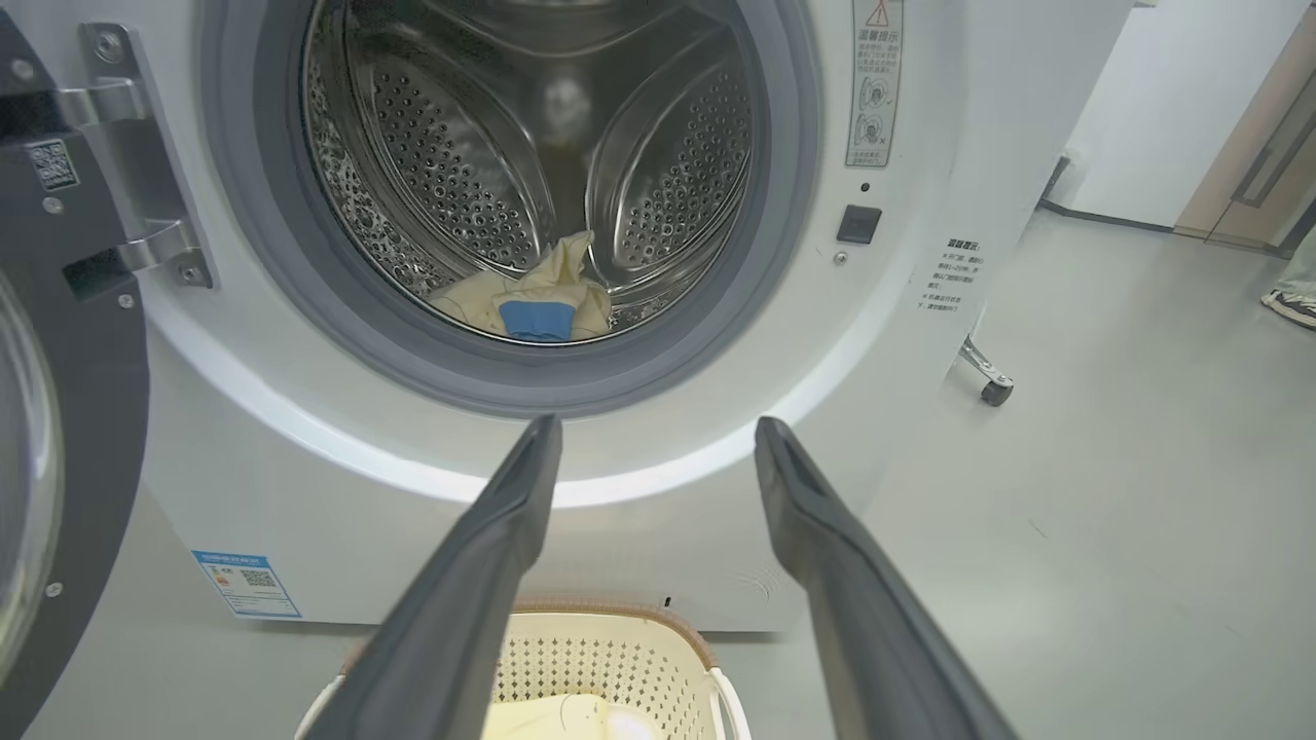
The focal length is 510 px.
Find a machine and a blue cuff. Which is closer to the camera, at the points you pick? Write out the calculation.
Machine: pixel (307, 493), depth: about 37.3 cm
Blue cuff: pixel (531, 311), depth: about 45.3 cm
Comparison: 37.3 < 45.3
Closer to the camera: machine
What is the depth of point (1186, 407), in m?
1.12
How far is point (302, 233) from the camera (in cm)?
30.0
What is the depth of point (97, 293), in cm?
23.3
